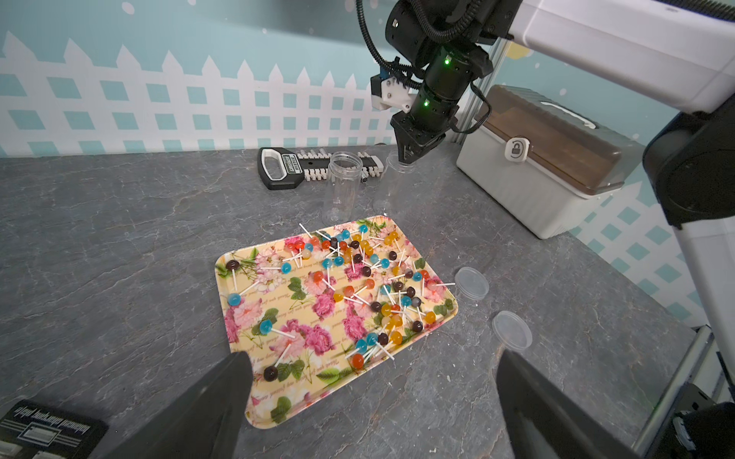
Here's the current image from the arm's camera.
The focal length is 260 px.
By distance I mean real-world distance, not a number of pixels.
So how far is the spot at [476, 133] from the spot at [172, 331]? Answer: 71.8 centimeters
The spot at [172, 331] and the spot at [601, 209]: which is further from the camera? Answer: the spot at [601, 209]
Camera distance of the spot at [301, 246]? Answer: 39.5 centimeters
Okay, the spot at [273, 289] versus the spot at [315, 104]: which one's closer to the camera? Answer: the spot at [273, 289]
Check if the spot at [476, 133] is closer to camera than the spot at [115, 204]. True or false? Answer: false
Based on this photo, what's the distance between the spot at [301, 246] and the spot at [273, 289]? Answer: 7.7 centimeters
